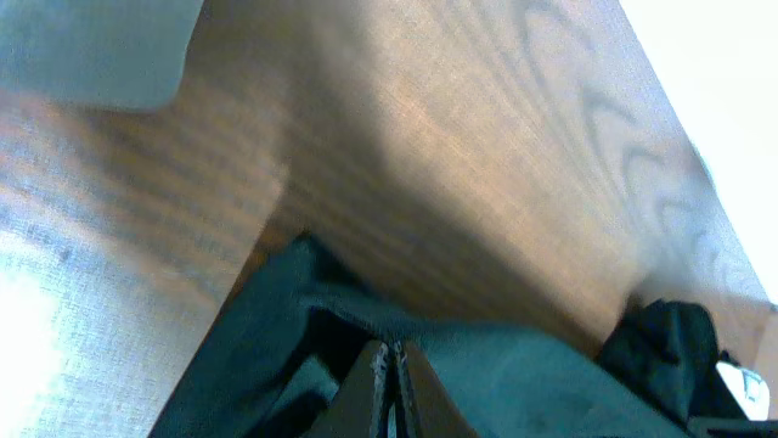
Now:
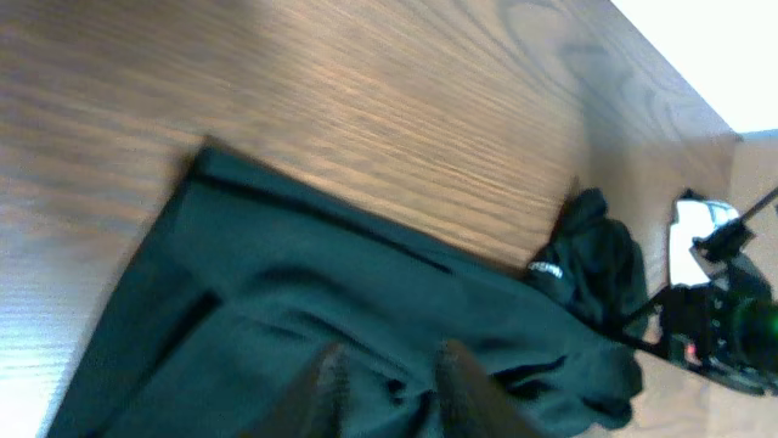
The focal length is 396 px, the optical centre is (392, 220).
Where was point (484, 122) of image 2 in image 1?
[587, 254]
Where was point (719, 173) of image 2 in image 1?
[751, 338]
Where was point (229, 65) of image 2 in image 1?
[424, 167]
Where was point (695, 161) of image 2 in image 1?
[735, 322]
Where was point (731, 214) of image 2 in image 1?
[762, 387]
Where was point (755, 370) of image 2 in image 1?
out of view
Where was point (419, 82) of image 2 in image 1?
[551, 209]
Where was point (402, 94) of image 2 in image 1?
[537, 217]
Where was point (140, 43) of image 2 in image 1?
[369, 136]
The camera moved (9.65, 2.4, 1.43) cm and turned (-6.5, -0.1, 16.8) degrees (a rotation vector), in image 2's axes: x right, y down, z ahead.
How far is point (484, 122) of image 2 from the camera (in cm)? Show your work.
Same point in image 1: (587, 254)
Lens distortion: small
Corrected for the turn = (587, 254) rotated by (6.5, 0.1, -16.8) degrees = (584, 151)
Disparity in x = 584 − 484 = 100 px
Pixels from centre = 584 − 392 = 192 px
Depth = (focal length × move right − pixels from centre × move ahead) / disparity = (396 × 9.65 − 192 × 1.43) / 100 = (3821.4 − 274.56) / 100 = 3546.84 / 100 = 35.5 cm
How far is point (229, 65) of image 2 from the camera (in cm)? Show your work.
Same point in image 1: (424, 167)
Lens distortion: small
Corrected for the turn = (424, 167) rotated by (6.5, 0.1, -16.8) degrees = (402, 114)
Disparity in x = 402 − 229 = 173 px
Pixels from centre = 402 − 392 = 10 px
Depth = (focal length × move right − pixels from centre × move ahead) / disparity = (396 × 9.65 − 10 × 1.43) / 173 = (3821.4 − 14.3) / 173 = 3807.1 / 173 = 22.0 cm
